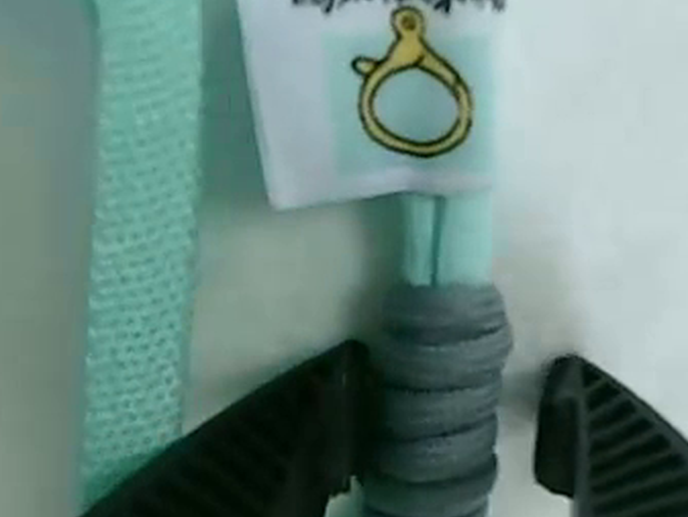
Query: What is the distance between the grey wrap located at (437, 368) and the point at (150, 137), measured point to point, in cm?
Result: 4.5cm.
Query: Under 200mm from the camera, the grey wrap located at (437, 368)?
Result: Yes.
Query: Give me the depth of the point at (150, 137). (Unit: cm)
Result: 10.6cm.
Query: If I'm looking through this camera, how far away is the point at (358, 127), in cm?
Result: 11.7cm.
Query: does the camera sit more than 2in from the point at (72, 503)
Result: Yes.
